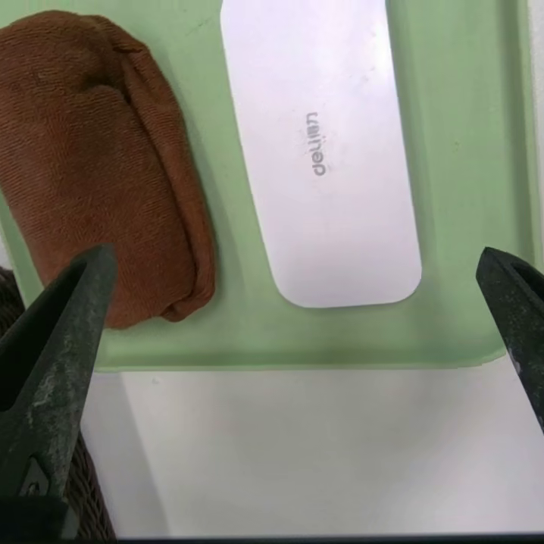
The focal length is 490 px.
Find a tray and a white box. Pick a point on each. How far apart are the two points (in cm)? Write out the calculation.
Tray: pixel (461, 332), depth ≈ 20.6 cm
White box: pixel (331, 189), depth ≈ 17.7 cm
Gap in the image plane ≈ 8.1 cm
Depth gap = 20.6 − 17.7 = 2.9 cm
Distance = √(gap in the image plane² + depth gap²) = √(8.1² + 2.9²) = 8.6 cm
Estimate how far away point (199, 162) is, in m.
0.23
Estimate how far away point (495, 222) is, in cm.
18.9
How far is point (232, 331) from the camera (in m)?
0.25
